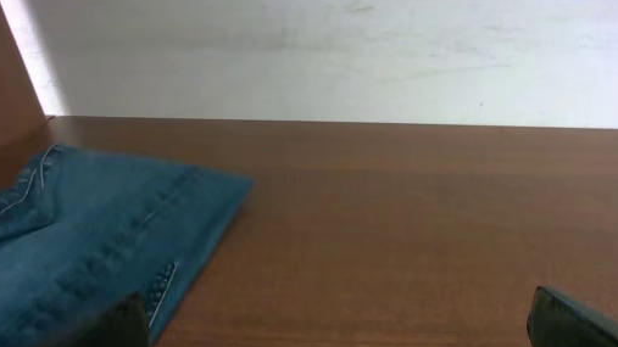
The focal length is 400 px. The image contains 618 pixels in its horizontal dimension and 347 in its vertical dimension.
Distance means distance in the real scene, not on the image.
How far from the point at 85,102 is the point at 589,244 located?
0.743 meters

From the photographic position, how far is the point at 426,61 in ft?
1.831

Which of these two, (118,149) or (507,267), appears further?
(118,149)

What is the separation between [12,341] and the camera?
0.817 ft

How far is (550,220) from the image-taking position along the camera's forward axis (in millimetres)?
381

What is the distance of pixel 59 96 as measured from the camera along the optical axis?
2.264 ft

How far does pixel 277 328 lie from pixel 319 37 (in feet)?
1.359

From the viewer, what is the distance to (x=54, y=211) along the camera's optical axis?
0.382 metres

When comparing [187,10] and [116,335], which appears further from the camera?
[187,10]

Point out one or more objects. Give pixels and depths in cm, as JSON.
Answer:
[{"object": "jeans", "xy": [60, 253], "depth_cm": 31.5}]

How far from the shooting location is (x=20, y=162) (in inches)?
21.98

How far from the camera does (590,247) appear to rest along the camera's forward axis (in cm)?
34.4

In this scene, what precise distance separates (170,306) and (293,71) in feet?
1.292

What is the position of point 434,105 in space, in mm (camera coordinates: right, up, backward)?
(191, 104, -589)

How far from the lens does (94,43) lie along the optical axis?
631mm

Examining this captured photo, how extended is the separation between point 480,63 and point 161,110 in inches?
19.97

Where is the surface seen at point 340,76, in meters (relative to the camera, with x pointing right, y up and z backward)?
(0.048, 0.146, -0.591)

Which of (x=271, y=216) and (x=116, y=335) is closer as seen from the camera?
(x=116, y=335)
